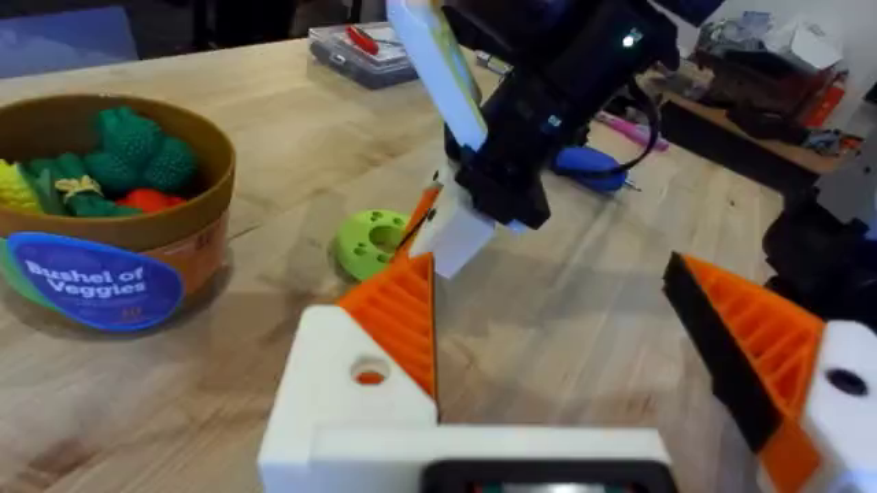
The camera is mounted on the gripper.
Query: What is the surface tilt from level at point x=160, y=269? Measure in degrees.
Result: 84
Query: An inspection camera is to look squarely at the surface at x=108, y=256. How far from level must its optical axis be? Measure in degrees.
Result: 4
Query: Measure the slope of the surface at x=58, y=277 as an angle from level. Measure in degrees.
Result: 85
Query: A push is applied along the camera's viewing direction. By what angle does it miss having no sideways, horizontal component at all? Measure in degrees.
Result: 54
